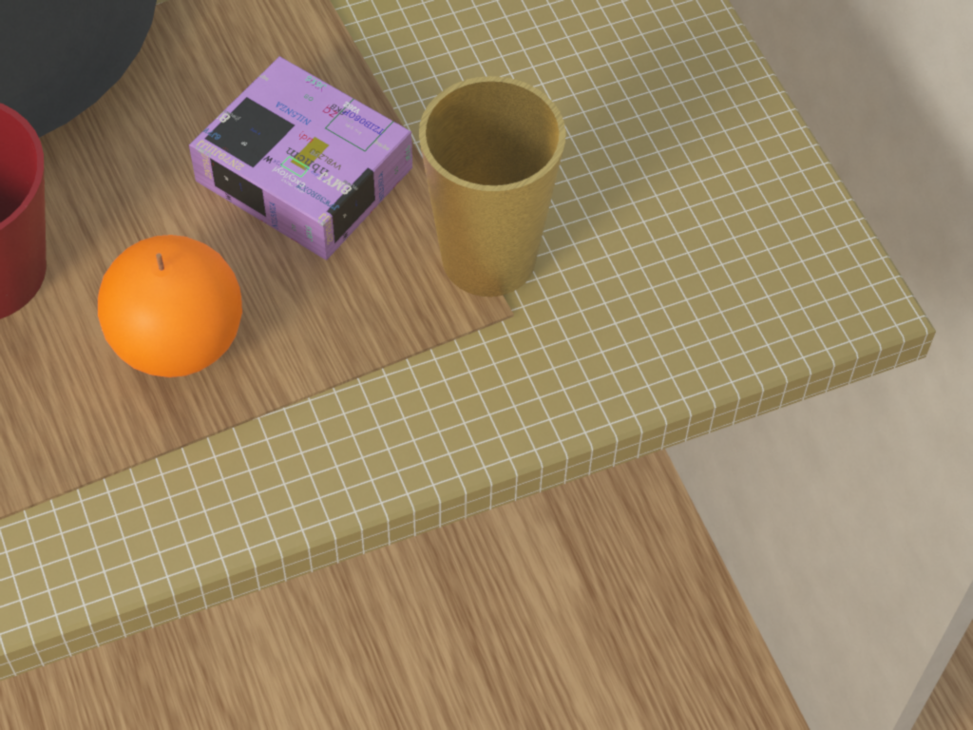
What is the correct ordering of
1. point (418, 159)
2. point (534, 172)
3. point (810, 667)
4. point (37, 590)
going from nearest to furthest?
point (37, 590)
point (534, 172)
point (418, 159)
point (810, 667)

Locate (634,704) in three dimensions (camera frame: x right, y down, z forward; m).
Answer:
(0.128, 0.294, 1.640)

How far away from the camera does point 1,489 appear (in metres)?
0.860

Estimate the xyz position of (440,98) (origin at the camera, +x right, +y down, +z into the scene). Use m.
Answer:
(-0.021, -0.121, 0.860)

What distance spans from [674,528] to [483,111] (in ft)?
2.984

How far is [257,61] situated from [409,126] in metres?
0.091

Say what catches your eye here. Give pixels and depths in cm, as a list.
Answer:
- box (302, 157): 92.5 cm

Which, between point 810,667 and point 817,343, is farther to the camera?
point 810,667

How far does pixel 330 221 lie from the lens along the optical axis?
909 mm

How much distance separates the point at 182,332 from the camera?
2.786ft

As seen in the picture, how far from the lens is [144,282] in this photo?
2.785 ft

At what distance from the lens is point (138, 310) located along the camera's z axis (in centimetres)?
84.6

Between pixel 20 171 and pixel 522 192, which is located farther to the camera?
pixel 20 171

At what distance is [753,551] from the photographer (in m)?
1.623

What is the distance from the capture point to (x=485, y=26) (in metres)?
1.016

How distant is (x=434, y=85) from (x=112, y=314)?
0.234 meters

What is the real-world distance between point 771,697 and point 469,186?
36.51 inches

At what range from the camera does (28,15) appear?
1006 mm
